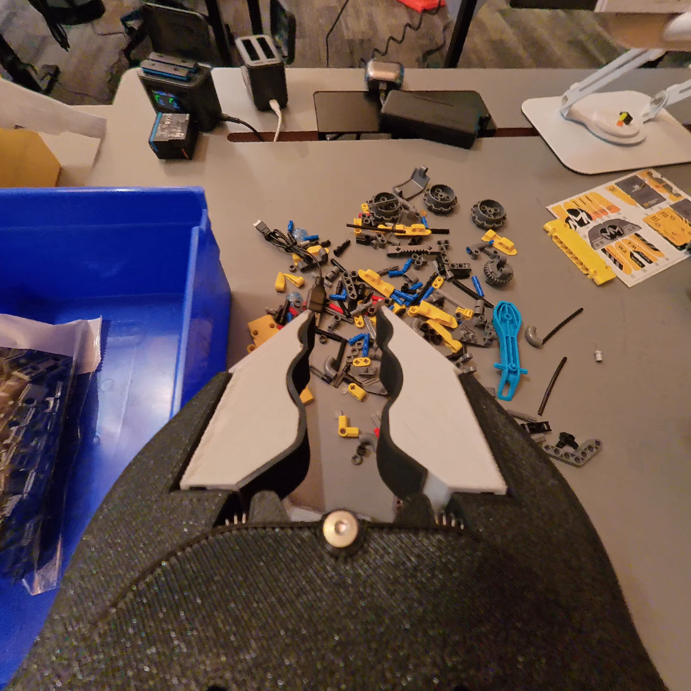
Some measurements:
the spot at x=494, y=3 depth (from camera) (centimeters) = 232.6
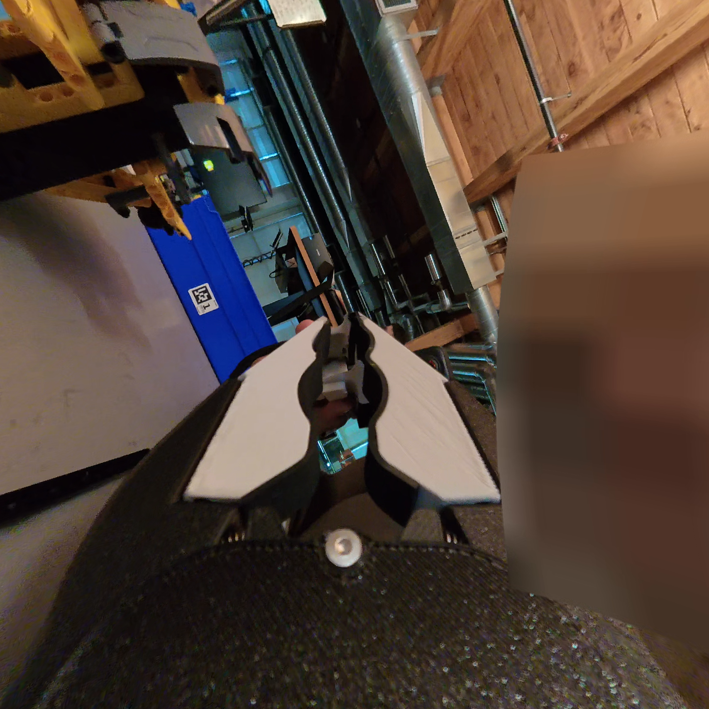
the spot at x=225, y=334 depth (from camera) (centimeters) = 46.4
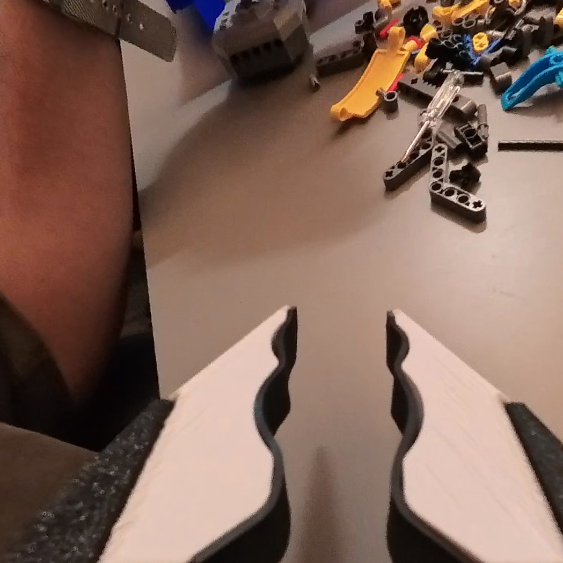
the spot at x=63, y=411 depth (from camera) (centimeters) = 32.3
